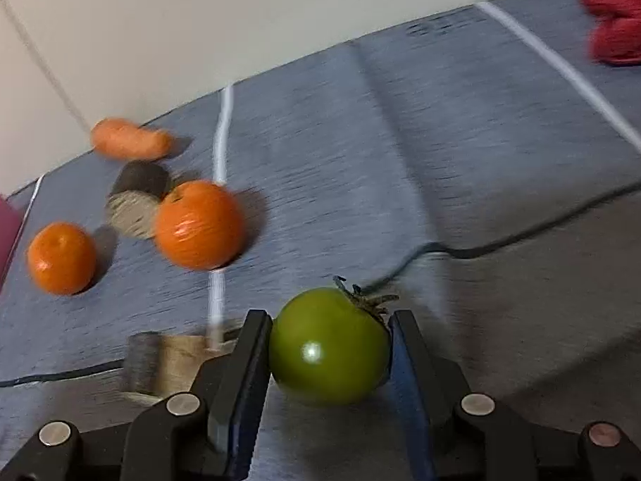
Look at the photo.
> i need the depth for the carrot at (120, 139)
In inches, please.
10.5
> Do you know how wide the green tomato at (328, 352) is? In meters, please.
0.032
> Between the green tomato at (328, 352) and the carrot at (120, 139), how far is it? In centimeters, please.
23.2
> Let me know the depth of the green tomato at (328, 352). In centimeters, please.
10.2
